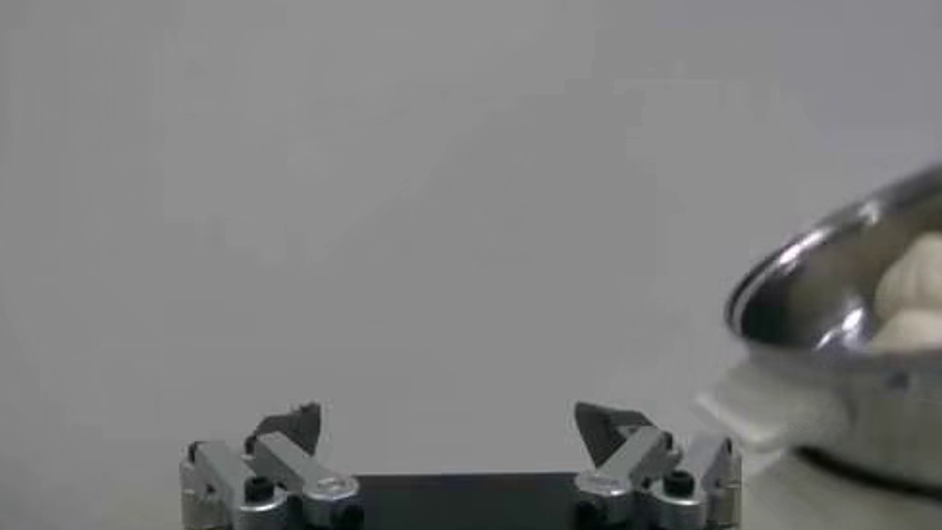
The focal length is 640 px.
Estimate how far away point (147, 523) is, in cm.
71.3
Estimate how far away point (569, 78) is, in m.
0.643
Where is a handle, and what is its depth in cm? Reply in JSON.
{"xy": [781, 413], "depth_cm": 31.1}
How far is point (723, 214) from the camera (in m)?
0.647
